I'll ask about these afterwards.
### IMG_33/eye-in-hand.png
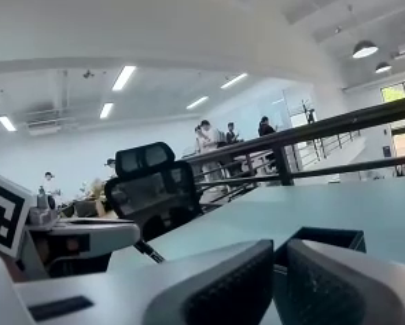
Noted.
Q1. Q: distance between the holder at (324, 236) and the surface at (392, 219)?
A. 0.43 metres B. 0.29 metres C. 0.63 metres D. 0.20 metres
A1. B.

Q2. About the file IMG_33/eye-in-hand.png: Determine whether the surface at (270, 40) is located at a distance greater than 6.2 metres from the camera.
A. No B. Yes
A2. A.

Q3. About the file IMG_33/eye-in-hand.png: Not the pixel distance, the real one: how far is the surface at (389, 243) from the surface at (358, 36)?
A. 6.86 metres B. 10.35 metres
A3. A.

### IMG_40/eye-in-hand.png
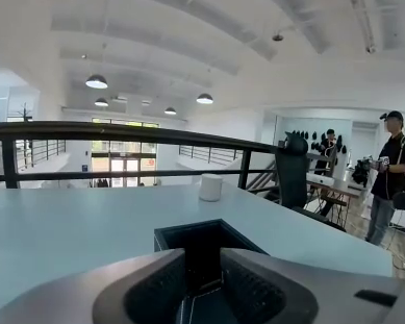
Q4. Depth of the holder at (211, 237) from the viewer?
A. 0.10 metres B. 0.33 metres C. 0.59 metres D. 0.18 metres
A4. D.

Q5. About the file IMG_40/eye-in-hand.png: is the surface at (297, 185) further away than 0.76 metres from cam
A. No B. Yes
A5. B.

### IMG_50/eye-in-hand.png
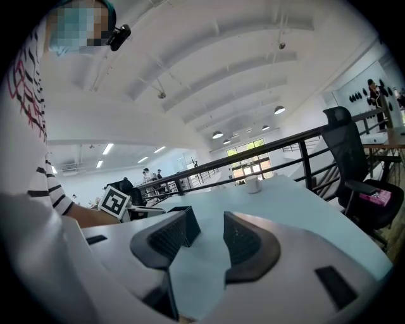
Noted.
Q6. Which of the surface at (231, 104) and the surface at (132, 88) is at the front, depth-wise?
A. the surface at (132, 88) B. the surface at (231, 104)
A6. A.

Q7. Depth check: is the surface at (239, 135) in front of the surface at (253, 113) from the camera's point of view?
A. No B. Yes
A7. A.

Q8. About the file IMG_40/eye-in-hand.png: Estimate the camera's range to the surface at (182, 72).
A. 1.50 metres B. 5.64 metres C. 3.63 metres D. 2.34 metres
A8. B.

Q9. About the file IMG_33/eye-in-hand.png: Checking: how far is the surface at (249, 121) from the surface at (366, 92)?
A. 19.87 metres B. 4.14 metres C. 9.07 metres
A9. B.

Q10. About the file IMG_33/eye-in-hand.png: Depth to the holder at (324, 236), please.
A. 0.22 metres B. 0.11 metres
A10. A.

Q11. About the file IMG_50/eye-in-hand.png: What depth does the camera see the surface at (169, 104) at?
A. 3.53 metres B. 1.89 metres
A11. A.

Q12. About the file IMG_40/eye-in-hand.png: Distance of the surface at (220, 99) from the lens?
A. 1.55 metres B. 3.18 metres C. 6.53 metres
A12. C.

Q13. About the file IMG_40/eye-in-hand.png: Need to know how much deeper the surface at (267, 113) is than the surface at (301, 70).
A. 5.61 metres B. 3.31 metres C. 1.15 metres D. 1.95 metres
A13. D.

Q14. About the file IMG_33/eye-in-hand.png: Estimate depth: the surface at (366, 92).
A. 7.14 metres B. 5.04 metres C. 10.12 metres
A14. B.

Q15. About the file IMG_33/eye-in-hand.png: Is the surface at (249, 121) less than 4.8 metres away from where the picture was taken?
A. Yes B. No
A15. B.

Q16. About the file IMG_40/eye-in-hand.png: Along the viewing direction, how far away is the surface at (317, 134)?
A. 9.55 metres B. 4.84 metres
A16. B.

